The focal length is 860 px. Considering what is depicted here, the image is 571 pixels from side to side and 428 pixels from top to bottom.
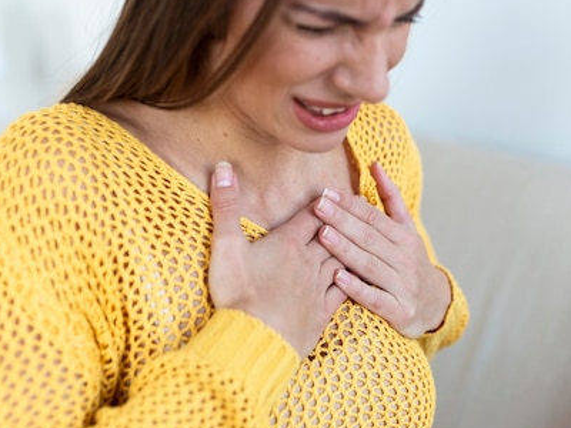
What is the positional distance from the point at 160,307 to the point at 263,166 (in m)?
0.21

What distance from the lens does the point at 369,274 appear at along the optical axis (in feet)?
2.88

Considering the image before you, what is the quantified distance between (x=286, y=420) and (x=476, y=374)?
26.8 inches

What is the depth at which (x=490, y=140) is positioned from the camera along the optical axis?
1645 mm

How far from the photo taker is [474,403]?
1.37 meters

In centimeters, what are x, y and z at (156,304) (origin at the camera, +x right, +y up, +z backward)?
(-11, -8, -75)

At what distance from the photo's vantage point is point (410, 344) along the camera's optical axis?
0.92 m

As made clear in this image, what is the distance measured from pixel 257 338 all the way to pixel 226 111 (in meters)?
0.25

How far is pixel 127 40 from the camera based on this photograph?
799 mm

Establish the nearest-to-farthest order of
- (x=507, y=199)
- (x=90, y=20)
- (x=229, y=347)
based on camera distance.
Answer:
(x=229, y=347)
(x=507, y=199)
(x=90, y=20)

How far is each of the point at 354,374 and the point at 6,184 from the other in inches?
14.3

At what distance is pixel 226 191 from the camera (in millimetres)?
809

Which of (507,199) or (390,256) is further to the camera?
(507,199)

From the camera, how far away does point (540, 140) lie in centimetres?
155

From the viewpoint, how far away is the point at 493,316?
4.55ft

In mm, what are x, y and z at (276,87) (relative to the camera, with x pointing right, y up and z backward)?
(-8, 109, -749)

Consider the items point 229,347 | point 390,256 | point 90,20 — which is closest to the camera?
point 229,347

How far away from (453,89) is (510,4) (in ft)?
0.69

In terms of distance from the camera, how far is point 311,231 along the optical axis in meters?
0.86

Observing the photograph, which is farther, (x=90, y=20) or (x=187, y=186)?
(x=90, y=20)

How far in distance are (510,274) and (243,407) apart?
79 centimetres

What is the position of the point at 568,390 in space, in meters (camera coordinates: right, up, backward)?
(0.42, -0.26, -1.27)
